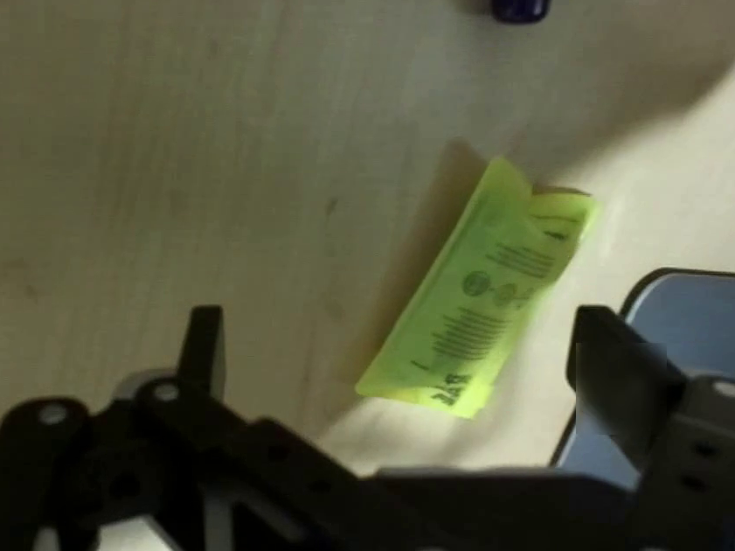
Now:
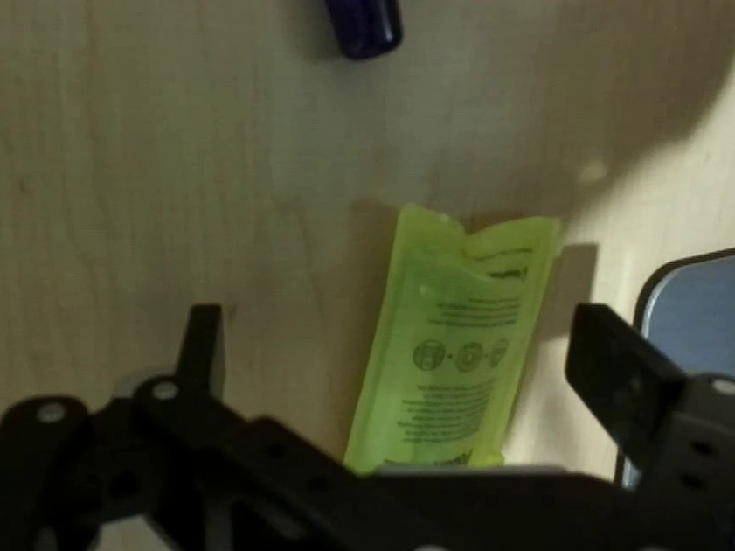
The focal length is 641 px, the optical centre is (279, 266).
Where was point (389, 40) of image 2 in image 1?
[536, 13]
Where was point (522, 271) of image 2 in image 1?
[564, 236]
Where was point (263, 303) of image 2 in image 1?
[357, 206]
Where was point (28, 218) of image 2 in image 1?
[209, 78]
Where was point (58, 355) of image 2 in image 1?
[193, 201]
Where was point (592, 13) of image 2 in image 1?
[683, 38]
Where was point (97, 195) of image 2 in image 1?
[266, 75]
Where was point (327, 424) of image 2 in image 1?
[371, 323]
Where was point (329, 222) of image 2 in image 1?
[429, 153]
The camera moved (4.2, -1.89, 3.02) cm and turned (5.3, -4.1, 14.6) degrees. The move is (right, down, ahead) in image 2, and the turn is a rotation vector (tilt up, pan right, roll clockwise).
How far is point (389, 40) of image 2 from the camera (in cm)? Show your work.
Same point in image 1: (536, 13)
Lens distortion: small
With the camera's turn undone = (536, 13) rotated by (-5.3, 4.1, -14.6) degrees = (515, 12)
Disparity in x = 515 - 389 = 126 px
Pixels from centre = 515 - 279 = 236 px
Depth = (focal length * move right - pixels from centre * move ahead) / disparity = (641 * 4.2 - 236 * 3.02) / 126 = (2692.2 - 712.72) / 126 = 1979.48 / 126 = 15.7 cm
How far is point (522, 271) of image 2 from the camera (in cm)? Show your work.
Same point in image 1: (564, 236)
Lens distortion: small
With the camera's turn undone = (564, 236) rotated by (-5.3, 4.1, -14.6) degrees = (609, 216)
Disparity in x = 609 - 522 = 87 px
Pixels from centre = 609 - 279 = 330 px
Depth = (focal length * move right - pixels from centre * move ahead) / disparity = (641 * 4.2 - 330 * 3.02) / 87 = (2692.2 - 996.6) / 87 = 1695.6 / 87 = 19.5 cm
